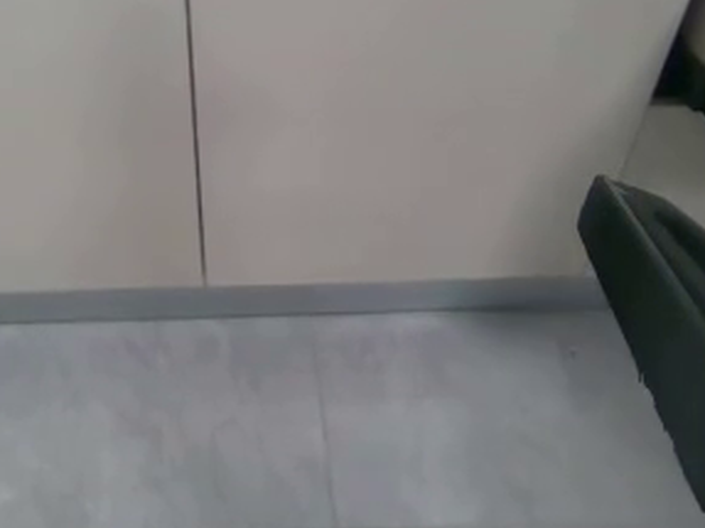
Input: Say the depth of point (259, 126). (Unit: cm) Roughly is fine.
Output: 72 cm
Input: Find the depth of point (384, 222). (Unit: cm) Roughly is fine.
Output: 84 cm
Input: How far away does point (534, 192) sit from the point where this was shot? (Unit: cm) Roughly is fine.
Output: 84 cm
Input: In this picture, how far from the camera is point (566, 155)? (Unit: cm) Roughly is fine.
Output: 81 cm
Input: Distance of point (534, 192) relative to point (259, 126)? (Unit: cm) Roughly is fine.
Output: 29 cm
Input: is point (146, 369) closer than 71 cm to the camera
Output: no
